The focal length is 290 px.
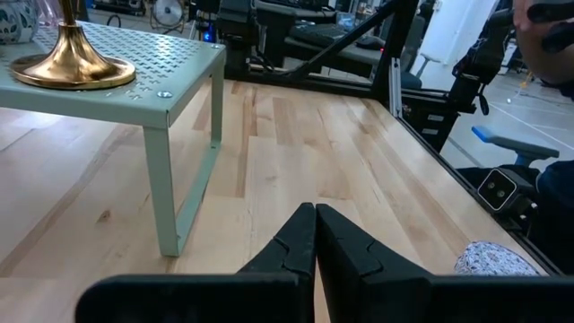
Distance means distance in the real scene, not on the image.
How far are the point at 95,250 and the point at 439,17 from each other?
362.4 cm

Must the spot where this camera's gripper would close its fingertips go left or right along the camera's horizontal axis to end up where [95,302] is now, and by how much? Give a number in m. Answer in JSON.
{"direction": "left", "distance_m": 0.034}

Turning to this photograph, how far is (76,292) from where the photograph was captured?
0.20 metres

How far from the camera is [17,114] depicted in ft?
1.25

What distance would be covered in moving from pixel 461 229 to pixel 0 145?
0.54 metres

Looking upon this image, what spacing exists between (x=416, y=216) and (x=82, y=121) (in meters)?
0.45

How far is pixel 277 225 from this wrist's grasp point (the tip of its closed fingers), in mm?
189

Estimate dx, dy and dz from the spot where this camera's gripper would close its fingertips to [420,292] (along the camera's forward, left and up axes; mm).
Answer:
(-72, -7, 2)

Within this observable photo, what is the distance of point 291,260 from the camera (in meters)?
0.06

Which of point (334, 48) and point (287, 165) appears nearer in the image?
point (287, 165)

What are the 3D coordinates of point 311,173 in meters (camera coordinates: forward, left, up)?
(0.386, -0.029, -0.011)

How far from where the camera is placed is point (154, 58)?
0.797 ft

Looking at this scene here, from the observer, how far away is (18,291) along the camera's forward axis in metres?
0.20

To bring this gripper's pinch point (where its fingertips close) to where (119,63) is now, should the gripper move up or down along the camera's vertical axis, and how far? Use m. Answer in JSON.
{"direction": "up", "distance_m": 0.091}

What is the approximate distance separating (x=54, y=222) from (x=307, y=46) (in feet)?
2.43

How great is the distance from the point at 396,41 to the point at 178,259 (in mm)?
671

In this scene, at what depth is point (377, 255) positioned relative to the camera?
0.219ft

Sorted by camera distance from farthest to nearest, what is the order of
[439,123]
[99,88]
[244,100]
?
1. [439,123]
2. [244,100]
3. [99,88]

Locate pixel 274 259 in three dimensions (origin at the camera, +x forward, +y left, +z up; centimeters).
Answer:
(6.4, 0.3, -2.1)

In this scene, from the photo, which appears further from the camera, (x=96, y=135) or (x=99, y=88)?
(x=96, y=135)

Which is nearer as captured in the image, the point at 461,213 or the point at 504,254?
the point at 504,254

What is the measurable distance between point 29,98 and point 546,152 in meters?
1.13

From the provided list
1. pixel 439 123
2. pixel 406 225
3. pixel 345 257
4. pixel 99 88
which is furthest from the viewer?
pixel 439 123

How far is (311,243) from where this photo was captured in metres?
0.07

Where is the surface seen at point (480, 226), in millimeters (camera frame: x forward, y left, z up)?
(352, -233, -75)

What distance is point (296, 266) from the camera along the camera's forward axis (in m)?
0.06

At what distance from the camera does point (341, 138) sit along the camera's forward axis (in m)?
0.49
